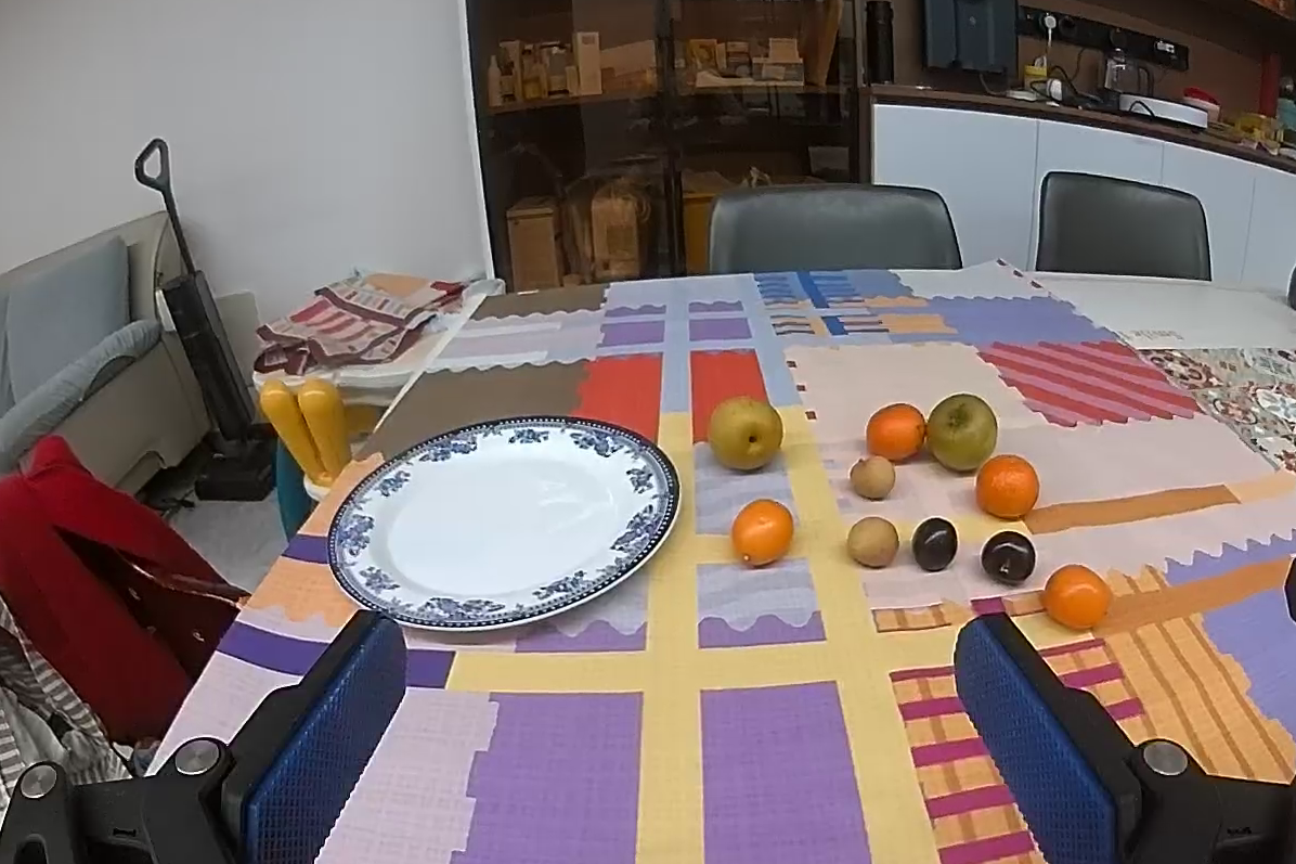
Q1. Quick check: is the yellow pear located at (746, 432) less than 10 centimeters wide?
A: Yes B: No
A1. A

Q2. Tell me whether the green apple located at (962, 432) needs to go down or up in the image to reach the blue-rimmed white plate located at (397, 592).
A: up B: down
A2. B

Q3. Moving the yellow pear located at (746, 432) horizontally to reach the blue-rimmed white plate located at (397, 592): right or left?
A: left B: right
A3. A

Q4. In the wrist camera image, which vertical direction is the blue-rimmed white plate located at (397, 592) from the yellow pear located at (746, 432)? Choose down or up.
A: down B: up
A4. A

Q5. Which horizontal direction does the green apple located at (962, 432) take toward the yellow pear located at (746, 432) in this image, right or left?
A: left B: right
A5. A

